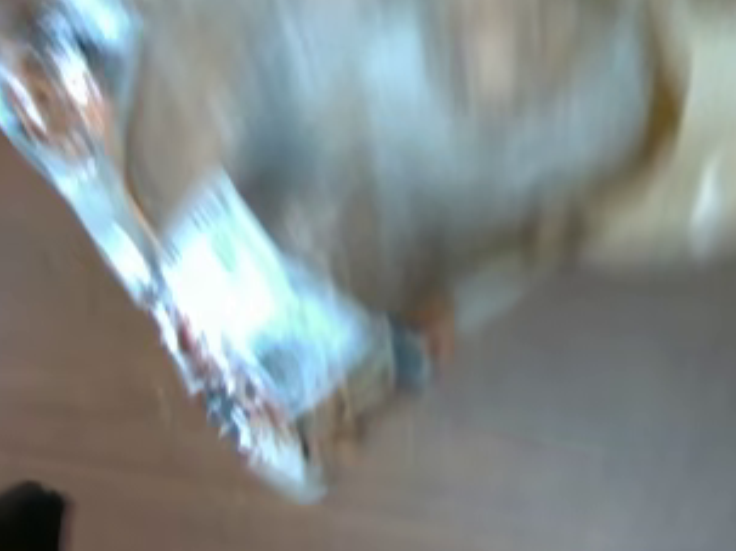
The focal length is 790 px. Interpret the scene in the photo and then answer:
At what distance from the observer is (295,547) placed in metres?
0.26

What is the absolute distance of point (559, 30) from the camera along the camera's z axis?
0.583ft

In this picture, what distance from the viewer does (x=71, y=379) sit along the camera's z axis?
28.3cm

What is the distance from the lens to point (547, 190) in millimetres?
191

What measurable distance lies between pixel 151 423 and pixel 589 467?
14.6 centimetres

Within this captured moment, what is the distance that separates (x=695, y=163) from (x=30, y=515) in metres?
0.15

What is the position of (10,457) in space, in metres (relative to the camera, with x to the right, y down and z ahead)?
(-0.132, 0.068, 0.310)

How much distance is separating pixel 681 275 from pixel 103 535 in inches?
9.01

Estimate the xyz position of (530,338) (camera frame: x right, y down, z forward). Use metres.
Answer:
(0.043, 0.017, 0.206)

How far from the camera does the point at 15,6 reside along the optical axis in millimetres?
241

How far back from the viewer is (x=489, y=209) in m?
0.20

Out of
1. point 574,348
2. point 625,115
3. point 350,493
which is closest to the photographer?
point 625,115

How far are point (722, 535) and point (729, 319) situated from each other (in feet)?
0.20

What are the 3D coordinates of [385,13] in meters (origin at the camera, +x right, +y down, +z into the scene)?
(0.005, -0.066, 0.194)

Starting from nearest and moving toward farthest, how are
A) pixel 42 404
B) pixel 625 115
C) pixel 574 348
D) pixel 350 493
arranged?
pixel 625 115, pixel 574 348, pixel 350 493, pixel 42 404

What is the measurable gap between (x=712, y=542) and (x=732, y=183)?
97mm

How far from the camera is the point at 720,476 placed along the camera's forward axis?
7.71 inches

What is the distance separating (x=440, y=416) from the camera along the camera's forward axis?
8.85 inches

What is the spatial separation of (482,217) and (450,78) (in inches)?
1.41

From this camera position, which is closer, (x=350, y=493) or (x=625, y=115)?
(x=625, y=115)

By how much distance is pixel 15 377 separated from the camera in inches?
11.62

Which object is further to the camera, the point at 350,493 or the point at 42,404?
the point at 42,404

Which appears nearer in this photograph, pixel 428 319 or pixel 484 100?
pixel 484 100
